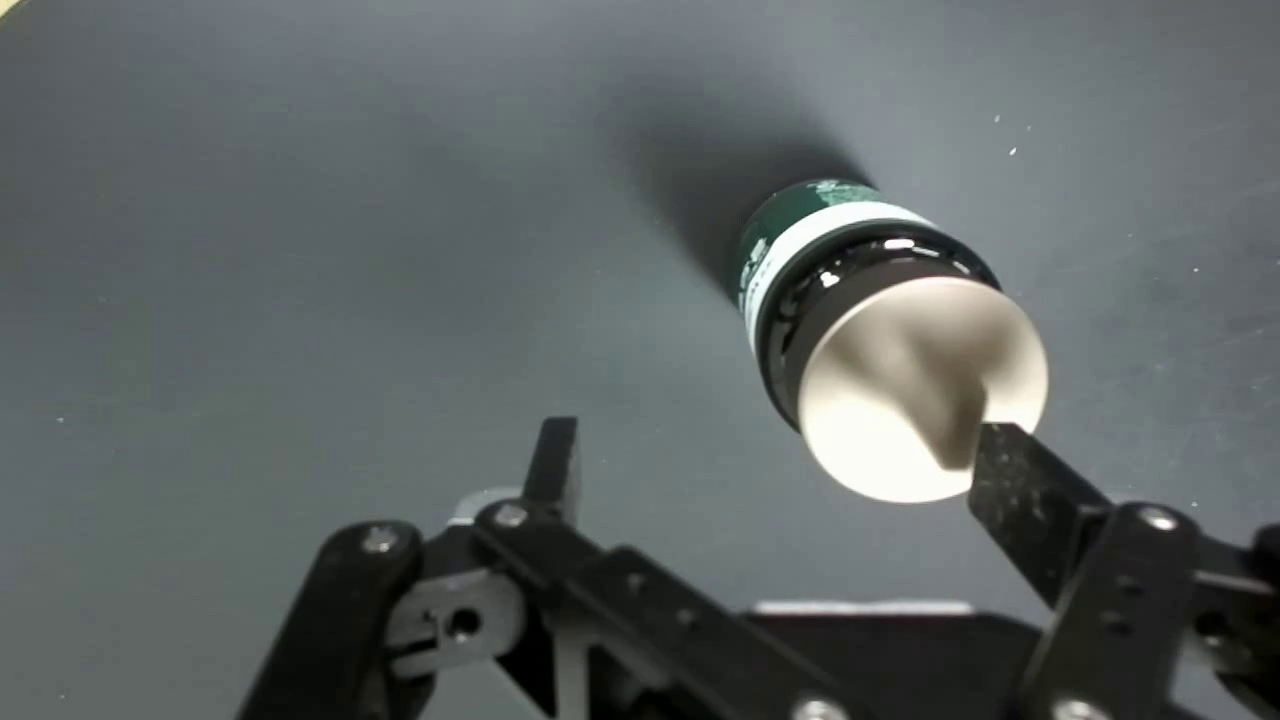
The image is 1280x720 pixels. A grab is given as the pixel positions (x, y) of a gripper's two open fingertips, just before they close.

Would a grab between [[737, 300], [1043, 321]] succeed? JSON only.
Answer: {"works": true}

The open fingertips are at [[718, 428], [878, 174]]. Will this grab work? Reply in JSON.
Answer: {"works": false, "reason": "slips"}

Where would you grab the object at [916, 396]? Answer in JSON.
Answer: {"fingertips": [[748, 437], [1026, 235]]}

